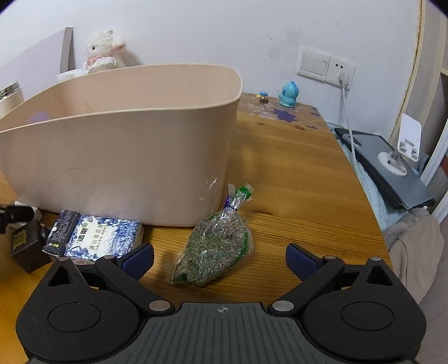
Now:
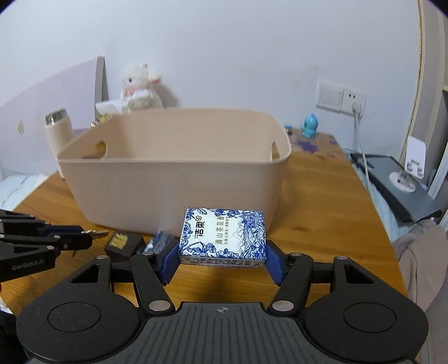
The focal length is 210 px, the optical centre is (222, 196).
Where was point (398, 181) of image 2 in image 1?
[388, 162]
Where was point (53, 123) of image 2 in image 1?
[4, 98]
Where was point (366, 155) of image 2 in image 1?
[353, 132]
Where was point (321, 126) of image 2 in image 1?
[302, 96]
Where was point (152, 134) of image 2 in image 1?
[98, 100]
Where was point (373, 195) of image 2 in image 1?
[360, 175]
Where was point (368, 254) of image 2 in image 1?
[354, 249]
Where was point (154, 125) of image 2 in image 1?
[100, 89]
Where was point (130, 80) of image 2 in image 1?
[93, 48]
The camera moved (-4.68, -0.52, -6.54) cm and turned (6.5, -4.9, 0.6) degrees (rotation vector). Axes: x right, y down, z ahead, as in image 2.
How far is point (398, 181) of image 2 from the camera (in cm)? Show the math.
Match in image 1: (388, 162)
Lens distortion: too large to triangulate
Estimated depth ~ 44.6 cm
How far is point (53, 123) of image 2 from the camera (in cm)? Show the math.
Match in image 1: (4, 98)
Lens distortion: too large to triangulate
Estimated depth ~ 31.1 cm
